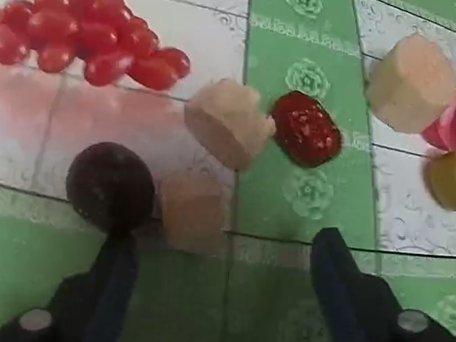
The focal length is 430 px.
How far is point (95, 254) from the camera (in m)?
0.124
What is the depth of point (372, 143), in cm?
17.2
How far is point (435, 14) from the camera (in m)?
0.232
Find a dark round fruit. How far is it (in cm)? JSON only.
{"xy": [110, 187], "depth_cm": 11.3}
